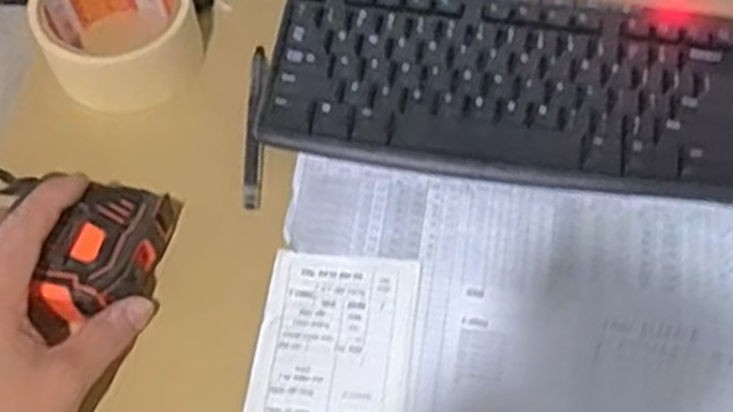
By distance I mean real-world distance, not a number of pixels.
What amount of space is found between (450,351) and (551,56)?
0.199 meters

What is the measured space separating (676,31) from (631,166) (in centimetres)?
10.5

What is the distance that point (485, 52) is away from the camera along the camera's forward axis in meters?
0.566

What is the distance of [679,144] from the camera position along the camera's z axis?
0.527m

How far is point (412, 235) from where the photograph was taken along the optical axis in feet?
1.722

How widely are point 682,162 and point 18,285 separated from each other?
36.8 centimetres

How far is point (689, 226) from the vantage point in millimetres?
519

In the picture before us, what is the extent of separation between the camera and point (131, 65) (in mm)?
552

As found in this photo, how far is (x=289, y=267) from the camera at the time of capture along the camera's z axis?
1.667 ft

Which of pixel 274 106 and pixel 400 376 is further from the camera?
pixel 274 106

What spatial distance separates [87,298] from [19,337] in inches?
1.67

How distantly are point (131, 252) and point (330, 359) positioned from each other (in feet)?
0.391

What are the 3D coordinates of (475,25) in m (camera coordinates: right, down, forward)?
(0.069, -0.112, 0.576)

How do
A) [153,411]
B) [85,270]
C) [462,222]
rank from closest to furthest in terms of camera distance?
[85,270]
[462,222]
[153,411]

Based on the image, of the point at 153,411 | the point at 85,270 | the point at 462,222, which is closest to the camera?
the point at 85,270

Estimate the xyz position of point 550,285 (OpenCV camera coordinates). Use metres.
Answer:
(0.105, 0.045, 0.506)

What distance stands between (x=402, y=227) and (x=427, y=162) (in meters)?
0.042

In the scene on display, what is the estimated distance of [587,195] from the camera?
0.532 meters

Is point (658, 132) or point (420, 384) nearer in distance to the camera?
point (420, 384)

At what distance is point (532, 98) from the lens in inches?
21.56

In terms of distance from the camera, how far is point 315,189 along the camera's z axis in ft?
1.766

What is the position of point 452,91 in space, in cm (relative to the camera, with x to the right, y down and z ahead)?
(5.3, -6.8, 55.3)

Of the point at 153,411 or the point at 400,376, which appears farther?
the point at 153,411
